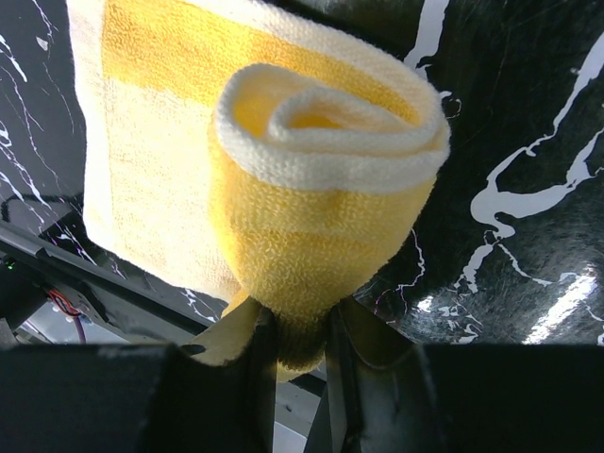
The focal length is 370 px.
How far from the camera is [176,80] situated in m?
0.12

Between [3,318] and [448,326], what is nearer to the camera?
[448,326]

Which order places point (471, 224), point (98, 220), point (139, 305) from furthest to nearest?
1. point (139, 305)
2. point (98, 220)
3. point (471, 224)

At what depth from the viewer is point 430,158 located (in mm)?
83

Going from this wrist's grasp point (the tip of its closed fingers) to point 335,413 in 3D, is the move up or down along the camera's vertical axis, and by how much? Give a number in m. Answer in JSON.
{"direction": "down", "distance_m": 0.025}

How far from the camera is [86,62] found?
131 mm

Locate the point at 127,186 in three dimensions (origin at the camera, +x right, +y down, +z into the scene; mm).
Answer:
(-78, -19, 160)

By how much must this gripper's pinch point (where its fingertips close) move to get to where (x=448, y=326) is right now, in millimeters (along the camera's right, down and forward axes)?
(63, 22, 9)

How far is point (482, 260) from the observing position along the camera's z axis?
0.415 feet

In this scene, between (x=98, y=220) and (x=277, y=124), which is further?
(x=98, y=220)

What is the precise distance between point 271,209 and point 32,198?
0.28 m

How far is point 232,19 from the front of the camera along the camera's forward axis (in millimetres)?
100

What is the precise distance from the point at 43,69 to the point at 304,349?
0.17 meters

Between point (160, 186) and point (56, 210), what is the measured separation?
0.582ft

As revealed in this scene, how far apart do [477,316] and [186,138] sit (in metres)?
0.13

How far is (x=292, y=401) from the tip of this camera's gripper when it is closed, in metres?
0.21

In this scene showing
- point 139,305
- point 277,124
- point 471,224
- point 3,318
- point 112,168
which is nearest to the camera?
point 277,124

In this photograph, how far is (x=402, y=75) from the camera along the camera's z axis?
0.09 meters

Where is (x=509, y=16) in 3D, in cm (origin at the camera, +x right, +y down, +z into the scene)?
(4.4, -4.6, 7.9)

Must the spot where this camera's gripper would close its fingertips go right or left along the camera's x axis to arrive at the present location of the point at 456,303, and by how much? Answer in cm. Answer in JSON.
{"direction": "right", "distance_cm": 6.2}

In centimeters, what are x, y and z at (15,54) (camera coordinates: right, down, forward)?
(-13.3, -8.0, 16.7)

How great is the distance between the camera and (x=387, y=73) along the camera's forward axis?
0.295 feet

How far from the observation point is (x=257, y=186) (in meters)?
0.08

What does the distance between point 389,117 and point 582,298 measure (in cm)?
9.2

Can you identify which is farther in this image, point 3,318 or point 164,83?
point 3,318

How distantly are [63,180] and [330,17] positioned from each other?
215mm

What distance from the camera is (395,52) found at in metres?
0.09
